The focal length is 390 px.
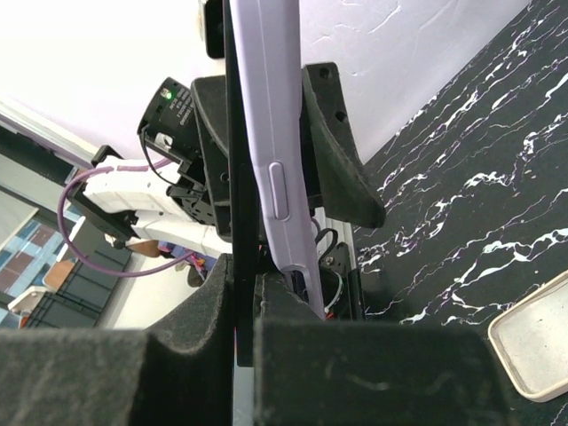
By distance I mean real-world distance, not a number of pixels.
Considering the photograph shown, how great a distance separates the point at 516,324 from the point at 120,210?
18.86 inches

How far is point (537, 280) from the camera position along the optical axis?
34.7 cm

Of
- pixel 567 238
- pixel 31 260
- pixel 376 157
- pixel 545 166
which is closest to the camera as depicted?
pixel 567 238

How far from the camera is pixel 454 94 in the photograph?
614 millimetres

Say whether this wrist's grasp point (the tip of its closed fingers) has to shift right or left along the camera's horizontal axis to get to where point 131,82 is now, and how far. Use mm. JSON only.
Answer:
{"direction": "left", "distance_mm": 272}

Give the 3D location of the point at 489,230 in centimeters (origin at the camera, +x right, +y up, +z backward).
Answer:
(22.1, -1.9, -42.1)

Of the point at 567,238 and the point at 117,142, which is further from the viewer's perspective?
the point at 117,142

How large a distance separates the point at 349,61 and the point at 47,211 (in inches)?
120.62

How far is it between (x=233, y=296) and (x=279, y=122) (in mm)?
50

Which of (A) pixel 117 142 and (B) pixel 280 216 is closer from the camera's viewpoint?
(B) pixel 280 216

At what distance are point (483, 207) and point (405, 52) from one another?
1.119 ft

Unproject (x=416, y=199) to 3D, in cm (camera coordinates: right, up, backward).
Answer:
(18.9, 2.0, -55.9)

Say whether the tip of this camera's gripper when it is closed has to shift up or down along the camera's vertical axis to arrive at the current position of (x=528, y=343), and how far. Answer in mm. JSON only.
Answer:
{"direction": "down", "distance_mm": 88}

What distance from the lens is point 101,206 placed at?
517mm

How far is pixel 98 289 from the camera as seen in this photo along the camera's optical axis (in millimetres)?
2387

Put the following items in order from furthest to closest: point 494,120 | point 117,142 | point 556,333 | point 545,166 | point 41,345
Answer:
point 117,142 → point 494,120 → point 545,166 → point 556,333 → point 41,345

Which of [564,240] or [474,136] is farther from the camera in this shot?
[474,136]

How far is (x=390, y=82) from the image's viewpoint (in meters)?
0.691

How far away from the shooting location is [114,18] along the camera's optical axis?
0.642 metres

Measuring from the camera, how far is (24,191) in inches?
117.96

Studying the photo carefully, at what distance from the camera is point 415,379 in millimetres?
32

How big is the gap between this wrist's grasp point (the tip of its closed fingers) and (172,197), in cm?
28.3

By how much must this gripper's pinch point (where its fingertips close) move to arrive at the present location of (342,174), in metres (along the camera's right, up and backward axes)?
(0.043, 0.039, -0.047)

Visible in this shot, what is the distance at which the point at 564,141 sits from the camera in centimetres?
40.0

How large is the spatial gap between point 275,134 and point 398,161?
592mm

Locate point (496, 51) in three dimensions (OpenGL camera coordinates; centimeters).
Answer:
(31.6, 24.1, -58.3)

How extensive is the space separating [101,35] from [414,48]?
0.540 metres
